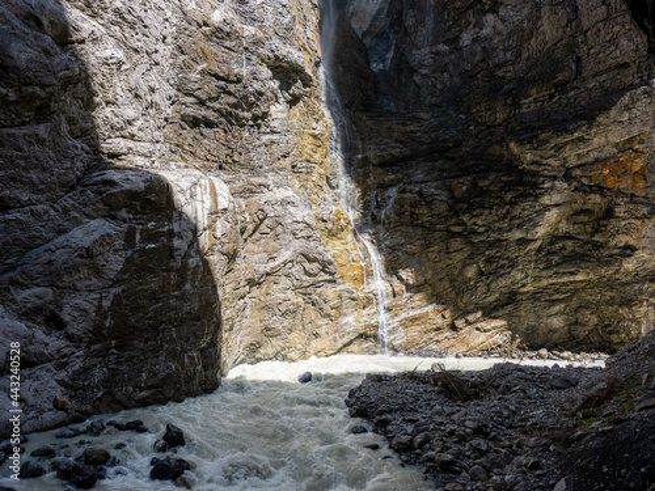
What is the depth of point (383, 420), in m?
6.506
